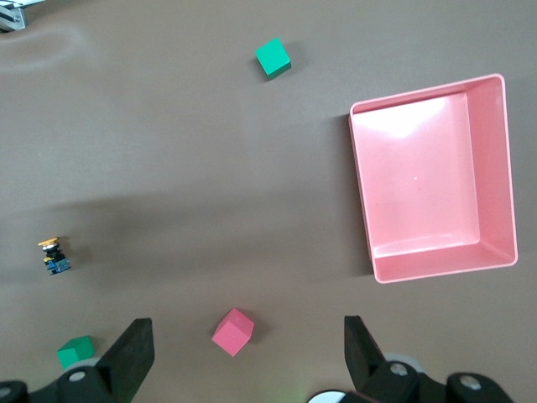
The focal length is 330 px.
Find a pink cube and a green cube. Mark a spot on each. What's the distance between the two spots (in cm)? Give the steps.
Pink cube: pixel (236, 327), depth ≈ 67.3 cm
Green cube: pixel (273, 58), depth ≈ 58.0 cm
Difference in the image plane ≈ 52.4 cm
Depth difference = 67.3 - 58.0 = 9.3 cm
Total distance = sqrt(difference in the image plane^2 + depth difference^2) = sqrt(52.4^2 + 9.3^2) = 53.2 cm
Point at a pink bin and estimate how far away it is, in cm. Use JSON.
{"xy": [431, 146], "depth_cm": 62.7}
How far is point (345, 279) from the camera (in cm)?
69.4
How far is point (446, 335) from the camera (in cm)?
69.2
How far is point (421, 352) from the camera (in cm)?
70.5
